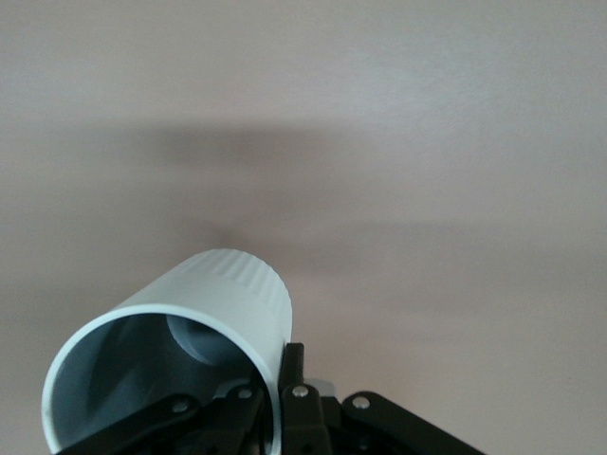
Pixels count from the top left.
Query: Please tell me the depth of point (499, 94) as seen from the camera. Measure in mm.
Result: It's about 263 mm away.
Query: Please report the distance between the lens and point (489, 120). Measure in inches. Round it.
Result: Maybe 11 in.
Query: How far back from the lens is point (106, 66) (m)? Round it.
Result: About 0.27 m from the camera.
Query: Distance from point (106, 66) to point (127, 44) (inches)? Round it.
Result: ~1 in
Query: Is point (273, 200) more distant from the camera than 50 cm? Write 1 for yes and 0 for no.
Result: 0
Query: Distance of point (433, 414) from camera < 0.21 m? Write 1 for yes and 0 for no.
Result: 0
